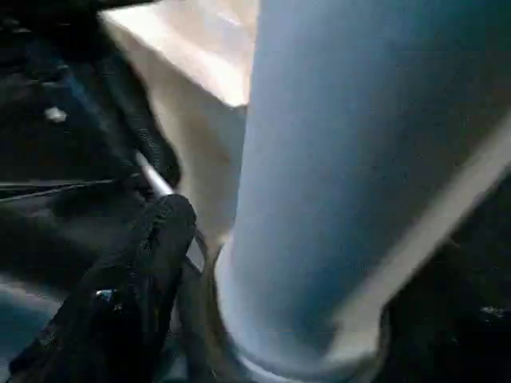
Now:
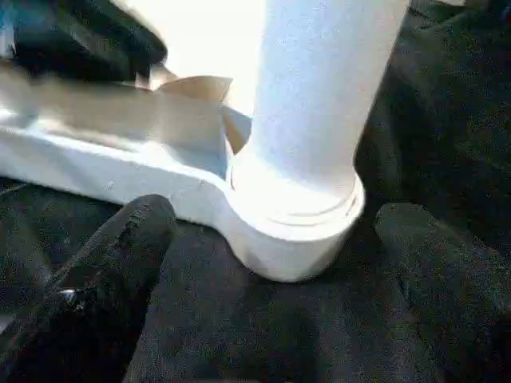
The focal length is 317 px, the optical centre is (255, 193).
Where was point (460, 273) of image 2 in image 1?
on the gripper
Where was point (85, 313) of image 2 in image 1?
on the gripper
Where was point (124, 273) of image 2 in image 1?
on the gripper
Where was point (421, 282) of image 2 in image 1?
on the gripper
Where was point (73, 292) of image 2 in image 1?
on the gripper
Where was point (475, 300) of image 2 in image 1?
on the gripper
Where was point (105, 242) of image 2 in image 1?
on the gripper
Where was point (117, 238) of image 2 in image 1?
on the gripper
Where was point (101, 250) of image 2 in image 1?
on the gripper
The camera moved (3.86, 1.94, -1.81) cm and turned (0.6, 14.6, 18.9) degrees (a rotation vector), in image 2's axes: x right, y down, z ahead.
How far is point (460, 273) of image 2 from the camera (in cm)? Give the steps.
Match in image 1: it moves with the camera, so can't triangulate
Estimated depth ≈ 6.3 cm
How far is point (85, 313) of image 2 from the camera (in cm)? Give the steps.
Match in image 1: it moves with the camera, so can't triangulate
Estimated depth ≈ 5.7 cm
